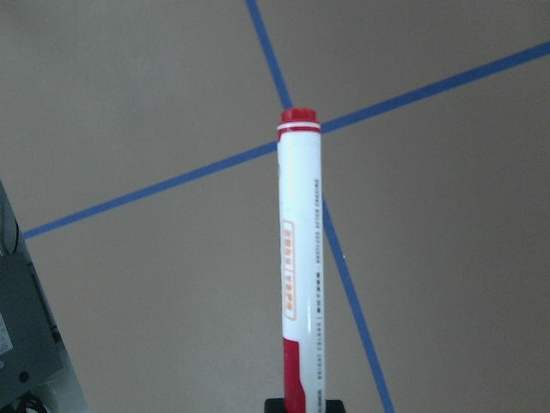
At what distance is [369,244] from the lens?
0.418 meters

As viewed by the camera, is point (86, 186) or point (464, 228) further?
point (86, 186)

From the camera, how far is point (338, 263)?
1.401 feet

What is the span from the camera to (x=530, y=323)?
385 millimetres

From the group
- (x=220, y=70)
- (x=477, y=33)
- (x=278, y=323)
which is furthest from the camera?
(x=278, y=323)

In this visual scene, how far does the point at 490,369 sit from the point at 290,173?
0.390 m

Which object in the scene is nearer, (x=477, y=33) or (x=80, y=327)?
(x=477, y=33)

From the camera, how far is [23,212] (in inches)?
21.78

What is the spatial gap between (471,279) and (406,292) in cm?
6.4

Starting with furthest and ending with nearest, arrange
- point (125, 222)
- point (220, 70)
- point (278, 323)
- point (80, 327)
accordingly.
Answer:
point (80, 327) → point (125, 222) → point (278, 323) → point (220, 70)

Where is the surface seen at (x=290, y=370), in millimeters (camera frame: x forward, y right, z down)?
(131, 5, 53)

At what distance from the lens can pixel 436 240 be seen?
39.8 centimetres

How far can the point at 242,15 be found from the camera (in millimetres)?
417

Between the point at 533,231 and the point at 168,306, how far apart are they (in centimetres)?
41.4

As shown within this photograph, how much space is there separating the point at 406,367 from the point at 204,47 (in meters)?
0.411

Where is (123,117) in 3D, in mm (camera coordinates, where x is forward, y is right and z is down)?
(481, -183, -109)

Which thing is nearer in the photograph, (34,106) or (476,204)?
(476,204)

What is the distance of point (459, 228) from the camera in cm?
39.0

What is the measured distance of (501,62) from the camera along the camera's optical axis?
1.162 feet

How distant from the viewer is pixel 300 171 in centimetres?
12.8

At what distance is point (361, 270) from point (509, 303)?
144 mm

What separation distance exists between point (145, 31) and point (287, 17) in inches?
6.59

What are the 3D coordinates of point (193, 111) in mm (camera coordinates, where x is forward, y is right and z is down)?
(453, -92, -110)
